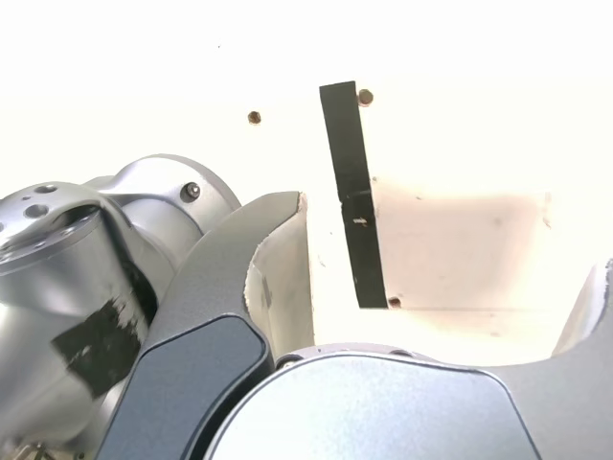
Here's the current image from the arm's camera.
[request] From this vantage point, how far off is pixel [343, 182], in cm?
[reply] The estimated depth of pixel [343, 182] from the camera is 22.2 cm.
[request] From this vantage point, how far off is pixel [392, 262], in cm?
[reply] From the viewpoint of this photo, pixel [392, 262] is 24.0 cm away.
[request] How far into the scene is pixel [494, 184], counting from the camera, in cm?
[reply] Pixel [494, 184] sits 20.1 cm from the camera.
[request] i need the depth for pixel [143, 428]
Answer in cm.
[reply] The distance between the lens and pixel [143, 428] is 5.8 cm.
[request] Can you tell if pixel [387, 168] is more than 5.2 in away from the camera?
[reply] Yes
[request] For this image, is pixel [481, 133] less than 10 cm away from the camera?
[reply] No
